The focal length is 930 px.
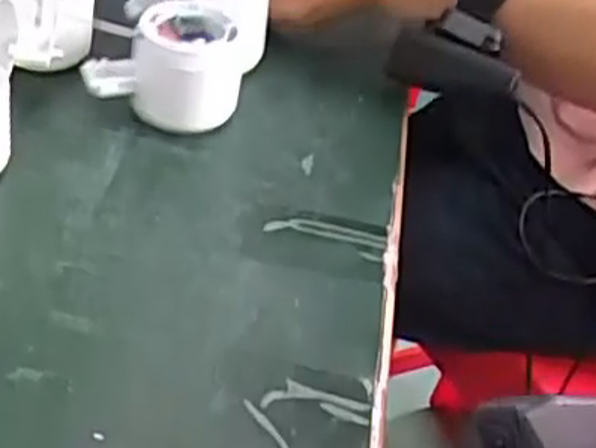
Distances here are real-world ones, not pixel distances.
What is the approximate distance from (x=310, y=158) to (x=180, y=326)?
0.153 meters

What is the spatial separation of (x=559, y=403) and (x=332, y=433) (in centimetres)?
13.3

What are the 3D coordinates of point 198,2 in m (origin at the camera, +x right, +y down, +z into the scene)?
(-0.055, -0.123, 0.511)

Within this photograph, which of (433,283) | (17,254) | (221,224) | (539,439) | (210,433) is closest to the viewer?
(539,439)

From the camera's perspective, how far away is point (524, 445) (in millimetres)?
234

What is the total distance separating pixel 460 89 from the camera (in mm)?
551

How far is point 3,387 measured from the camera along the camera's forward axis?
34.5 centimetres

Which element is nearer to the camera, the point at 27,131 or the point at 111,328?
the point at 111,328

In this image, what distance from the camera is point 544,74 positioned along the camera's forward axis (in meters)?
0.544

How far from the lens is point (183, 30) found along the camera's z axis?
1.589 feet

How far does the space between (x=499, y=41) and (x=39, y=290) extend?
0.300m

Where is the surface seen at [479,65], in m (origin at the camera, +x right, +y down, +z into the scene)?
(0.101, -0.090, 0.543)

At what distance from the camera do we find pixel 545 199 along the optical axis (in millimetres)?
771

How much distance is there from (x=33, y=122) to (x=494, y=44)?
261 millimetres

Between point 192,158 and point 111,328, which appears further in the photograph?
point 192,158

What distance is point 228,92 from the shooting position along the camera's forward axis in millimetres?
502

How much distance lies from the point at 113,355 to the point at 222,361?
1.70 inches

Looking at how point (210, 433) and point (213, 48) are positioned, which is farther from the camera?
point (213, 48)

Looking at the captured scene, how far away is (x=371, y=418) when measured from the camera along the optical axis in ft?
1.208

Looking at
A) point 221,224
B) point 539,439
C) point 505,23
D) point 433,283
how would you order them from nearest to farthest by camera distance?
1. point 539,439
2. point 221,224
3. point 505,23
4. point 433,283

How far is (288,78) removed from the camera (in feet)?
1.855

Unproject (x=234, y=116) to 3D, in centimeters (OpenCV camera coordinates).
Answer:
(-3.4, -5.8, 50.1)

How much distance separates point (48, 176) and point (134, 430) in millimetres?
165
